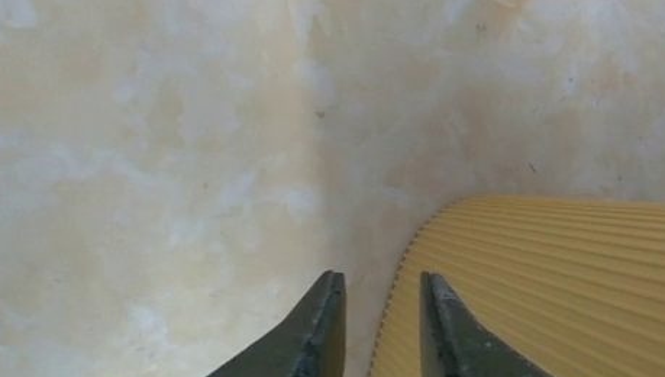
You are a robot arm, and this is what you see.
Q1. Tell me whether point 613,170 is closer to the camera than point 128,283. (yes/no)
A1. no

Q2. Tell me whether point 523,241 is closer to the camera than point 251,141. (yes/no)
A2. yes

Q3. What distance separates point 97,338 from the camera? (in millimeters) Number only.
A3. 281

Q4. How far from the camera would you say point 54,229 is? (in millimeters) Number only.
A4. 272

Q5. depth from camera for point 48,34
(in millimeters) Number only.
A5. 265

